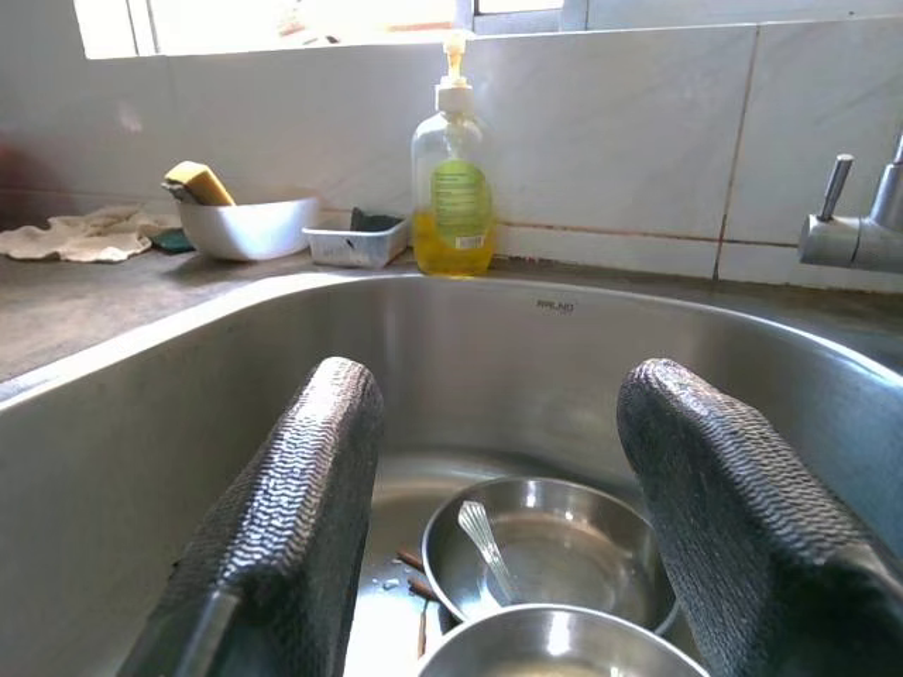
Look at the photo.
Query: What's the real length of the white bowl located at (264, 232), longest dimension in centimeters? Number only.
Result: 11.9
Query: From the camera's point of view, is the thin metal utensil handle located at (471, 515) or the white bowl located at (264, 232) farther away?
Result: white bowl
